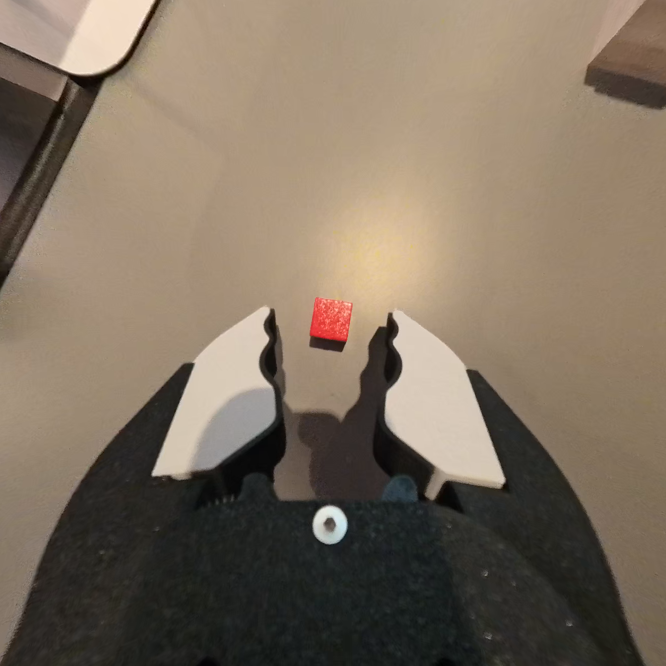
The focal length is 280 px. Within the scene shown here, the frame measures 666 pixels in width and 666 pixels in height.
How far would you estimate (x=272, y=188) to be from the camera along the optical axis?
6.68 inches

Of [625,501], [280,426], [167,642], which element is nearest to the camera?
[167,642]

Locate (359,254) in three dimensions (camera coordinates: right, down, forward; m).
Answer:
(0.016, -0.046, 0.166)

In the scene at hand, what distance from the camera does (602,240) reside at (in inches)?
6.34

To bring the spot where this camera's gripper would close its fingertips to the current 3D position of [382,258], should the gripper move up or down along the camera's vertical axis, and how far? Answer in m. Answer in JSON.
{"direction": "up", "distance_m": 0.034}

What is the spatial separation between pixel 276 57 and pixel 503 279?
19.4 centimetres

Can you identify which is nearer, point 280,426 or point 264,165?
point 280,426

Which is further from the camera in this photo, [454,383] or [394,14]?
[394,14]

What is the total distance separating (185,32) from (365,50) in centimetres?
11.4

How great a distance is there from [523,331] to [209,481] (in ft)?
0.56

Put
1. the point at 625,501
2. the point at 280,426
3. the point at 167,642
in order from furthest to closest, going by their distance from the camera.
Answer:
the point at 625,501, the point at 280,426, the point at 167,642

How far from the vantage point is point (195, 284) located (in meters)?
0.17

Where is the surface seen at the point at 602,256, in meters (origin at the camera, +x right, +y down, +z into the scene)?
(0.155, -0.044, 0.161)

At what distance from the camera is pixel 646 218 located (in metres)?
0.16

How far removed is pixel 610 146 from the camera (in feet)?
0.54

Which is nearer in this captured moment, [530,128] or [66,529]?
[66,529]

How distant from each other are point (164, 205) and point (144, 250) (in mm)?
30

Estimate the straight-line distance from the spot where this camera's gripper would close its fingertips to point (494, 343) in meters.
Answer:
0.10

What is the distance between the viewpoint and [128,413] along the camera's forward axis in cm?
16.5

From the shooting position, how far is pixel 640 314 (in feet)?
0.52

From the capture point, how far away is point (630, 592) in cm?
15.1

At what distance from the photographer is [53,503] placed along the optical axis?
0.16m

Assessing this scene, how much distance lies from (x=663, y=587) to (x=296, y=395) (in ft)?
0.73

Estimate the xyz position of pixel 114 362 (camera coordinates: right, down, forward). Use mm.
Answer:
(-131, 18, 167)

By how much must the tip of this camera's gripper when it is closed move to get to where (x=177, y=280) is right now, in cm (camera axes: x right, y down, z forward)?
(-9.3, -2.2, 2.5)

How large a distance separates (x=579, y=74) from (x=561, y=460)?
22.6 cm

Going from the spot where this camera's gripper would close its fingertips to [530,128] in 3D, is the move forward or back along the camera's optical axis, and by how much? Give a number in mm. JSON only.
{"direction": "forward", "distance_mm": 22}
